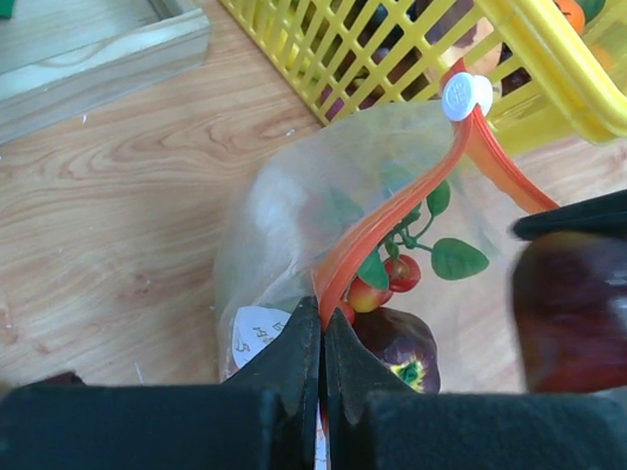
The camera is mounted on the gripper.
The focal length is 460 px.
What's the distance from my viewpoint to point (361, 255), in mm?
122 mm.
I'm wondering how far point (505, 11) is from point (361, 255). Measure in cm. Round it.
16 cm.
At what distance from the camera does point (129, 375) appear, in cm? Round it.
32 cm.
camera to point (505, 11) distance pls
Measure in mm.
211 mm.
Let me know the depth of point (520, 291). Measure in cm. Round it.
12 cm.
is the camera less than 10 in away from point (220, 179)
No.
